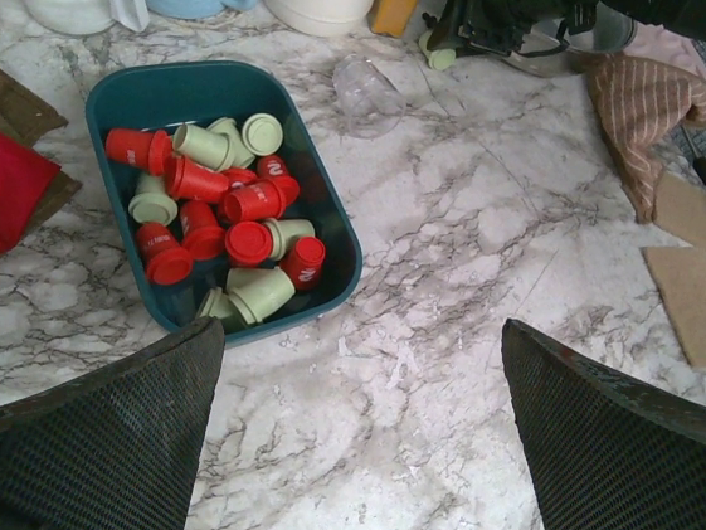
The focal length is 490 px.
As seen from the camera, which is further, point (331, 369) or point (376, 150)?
point (376, 150)

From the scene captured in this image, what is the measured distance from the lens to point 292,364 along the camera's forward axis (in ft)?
1.304

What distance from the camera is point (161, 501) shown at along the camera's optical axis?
0.357 ft

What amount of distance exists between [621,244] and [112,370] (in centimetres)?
60.4

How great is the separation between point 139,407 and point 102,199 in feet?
1.188

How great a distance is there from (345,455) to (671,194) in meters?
0.567

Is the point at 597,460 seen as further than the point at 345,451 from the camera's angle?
No

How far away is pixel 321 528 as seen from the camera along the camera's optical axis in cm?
35.3

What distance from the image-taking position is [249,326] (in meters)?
0.350

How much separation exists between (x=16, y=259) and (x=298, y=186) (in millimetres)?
224

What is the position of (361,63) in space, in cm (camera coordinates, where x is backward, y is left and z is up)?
(-51.2, -0.9, 20.9)

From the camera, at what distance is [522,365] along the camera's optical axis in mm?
126

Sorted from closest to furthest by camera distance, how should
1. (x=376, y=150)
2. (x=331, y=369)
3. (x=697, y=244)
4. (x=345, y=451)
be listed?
1. (x=345, y=451)
2. (x=331, y=369)
3. (x=376, y=150)
4. (x=697, y=244)

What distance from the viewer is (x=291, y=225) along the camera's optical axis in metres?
0.415

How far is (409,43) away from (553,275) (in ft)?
1.109

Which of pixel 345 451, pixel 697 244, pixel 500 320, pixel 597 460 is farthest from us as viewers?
pixel 697 244

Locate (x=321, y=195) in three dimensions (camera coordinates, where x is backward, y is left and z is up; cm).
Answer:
(-41.5, 2.6, 5.8)

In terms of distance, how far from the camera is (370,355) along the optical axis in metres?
0.421

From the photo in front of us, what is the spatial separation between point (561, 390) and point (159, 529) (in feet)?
0.300

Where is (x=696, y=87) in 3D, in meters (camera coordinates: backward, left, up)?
(-0.614, -0.440, 0.227)

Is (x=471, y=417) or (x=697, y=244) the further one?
(x=697, y=244)

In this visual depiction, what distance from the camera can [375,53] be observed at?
592 mm

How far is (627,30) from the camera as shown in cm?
65.0
